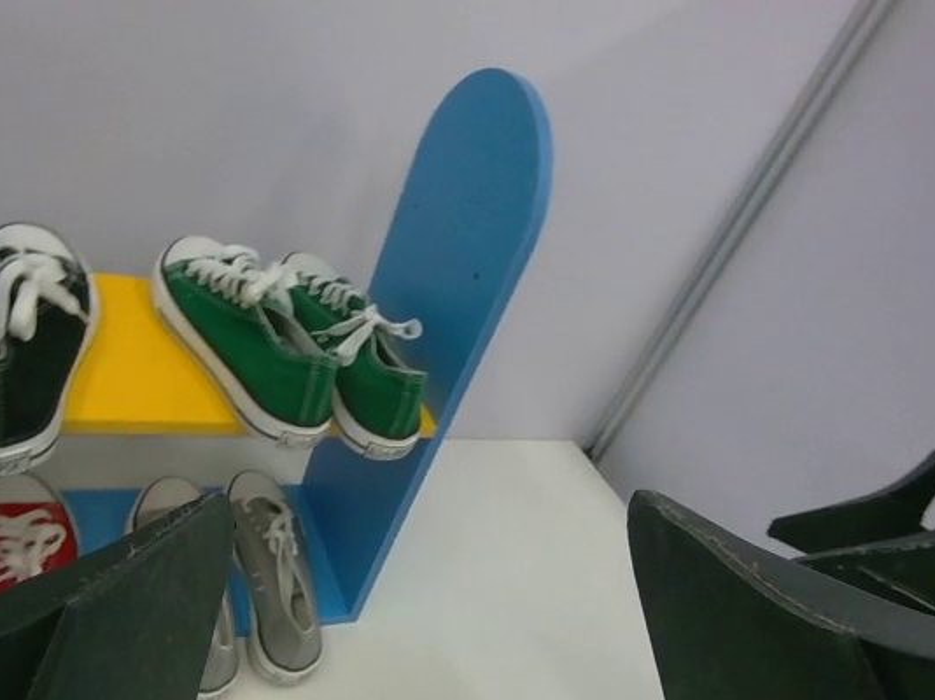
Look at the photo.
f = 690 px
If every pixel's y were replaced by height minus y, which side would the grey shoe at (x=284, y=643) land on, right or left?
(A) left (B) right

A

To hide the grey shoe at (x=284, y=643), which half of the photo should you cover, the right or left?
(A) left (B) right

A

